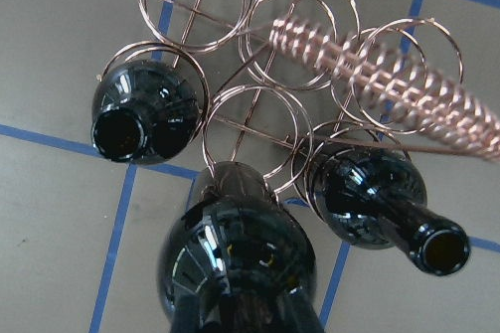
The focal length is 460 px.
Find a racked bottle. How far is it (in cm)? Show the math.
Position in the image: (367, 193)
Edges: (376, 248), (409, 161)
Apparent size = sqrt((409 - 376)**2 + (248 - 161)**2) = 93 px
Physical size ~ 6.2 cm
Distance from the camera = focal length * physical size / apparent size = 460 * 6.2 / 93 = 30.7 cm
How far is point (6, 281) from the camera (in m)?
0.486
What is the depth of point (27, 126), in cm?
46.1
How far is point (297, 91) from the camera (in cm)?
46.0
